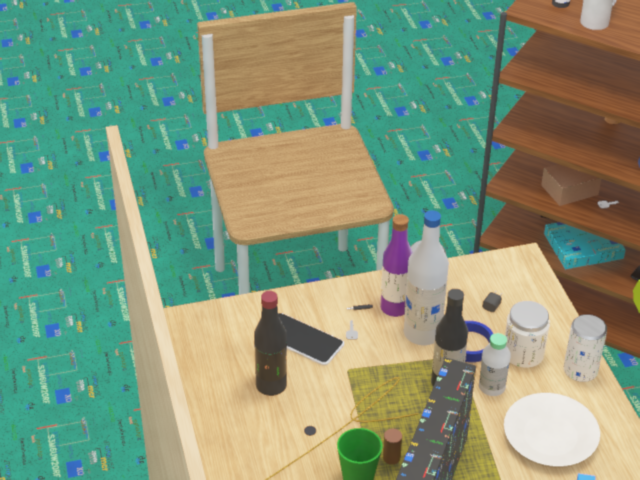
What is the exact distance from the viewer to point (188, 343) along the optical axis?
2575mm

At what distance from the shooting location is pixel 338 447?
7.439 feet

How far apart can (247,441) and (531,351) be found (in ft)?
1.857

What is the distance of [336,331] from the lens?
2603 mm

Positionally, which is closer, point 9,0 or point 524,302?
point 524,302

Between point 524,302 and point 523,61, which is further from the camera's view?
point 523,61

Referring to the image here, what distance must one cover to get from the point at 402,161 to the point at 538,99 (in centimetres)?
80.5

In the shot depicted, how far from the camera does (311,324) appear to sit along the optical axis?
103.04 inches

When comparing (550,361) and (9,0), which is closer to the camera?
(550,361)

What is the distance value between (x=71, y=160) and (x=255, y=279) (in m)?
0.845

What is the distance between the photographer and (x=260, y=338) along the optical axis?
2.384m

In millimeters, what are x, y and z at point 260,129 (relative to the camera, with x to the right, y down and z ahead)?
(-202, -375, 4457)

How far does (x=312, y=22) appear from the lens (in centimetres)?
344.7

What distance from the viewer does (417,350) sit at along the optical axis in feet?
8.418

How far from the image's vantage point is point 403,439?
2395 mm

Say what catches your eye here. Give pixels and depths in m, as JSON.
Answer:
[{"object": "cylinder", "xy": [392, 446], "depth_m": 2.318}, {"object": "cup", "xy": [359, 453], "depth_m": 2.330}]

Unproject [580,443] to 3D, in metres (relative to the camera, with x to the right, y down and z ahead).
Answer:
(0.473, 0.369, 2.384)

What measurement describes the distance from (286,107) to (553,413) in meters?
2.320
